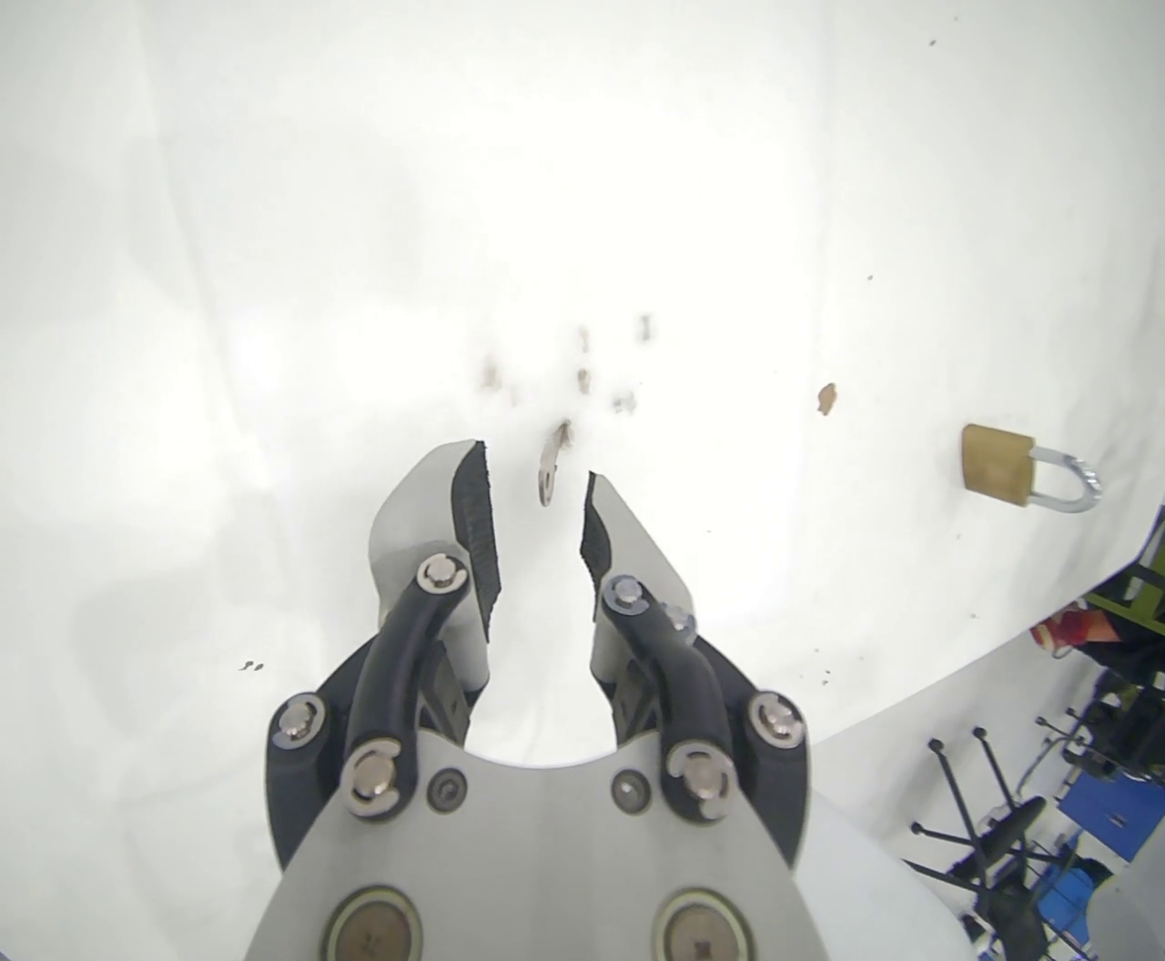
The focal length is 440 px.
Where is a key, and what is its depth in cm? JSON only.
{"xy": [551, 461], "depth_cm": 15.6}
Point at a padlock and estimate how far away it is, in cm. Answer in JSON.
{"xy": [998, 465], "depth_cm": 22.5}
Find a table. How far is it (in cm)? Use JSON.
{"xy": [273, 271], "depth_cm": 11.2}
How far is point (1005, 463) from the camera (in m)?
0.221
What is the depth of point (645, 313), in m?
0.150
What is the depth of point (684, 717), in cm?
6.6
